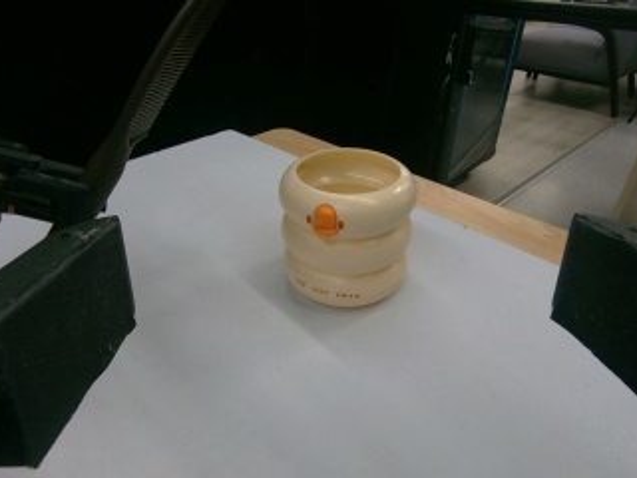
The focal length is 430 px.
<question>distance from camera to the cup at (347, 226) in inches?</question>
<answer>11.4</answer>
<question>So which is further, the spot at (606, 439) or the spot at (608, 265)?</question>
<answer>spot at (606, 439)</answer>
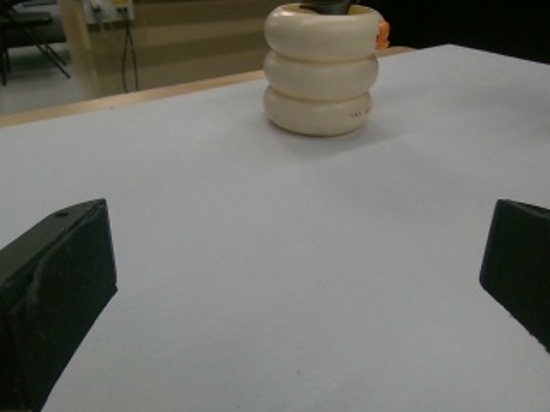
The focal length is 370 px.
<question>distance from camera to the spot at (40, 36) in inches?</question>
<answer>104.8</answer>
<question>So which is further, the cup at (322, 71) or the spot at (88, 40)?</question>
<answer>spot at (88, 40)</answer>
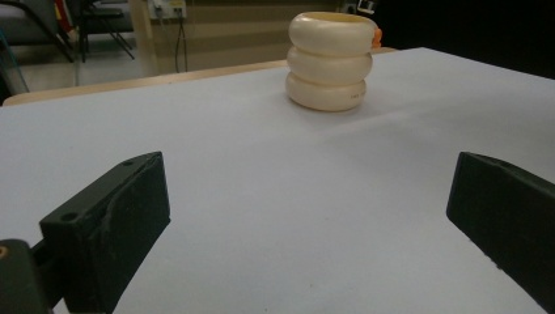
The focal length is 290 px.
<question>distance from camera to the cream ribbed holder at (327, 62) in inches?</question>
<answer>12.1</answer>
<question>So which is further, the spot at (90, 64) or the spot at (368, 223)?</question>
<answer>spot at (90, 64)</answer>
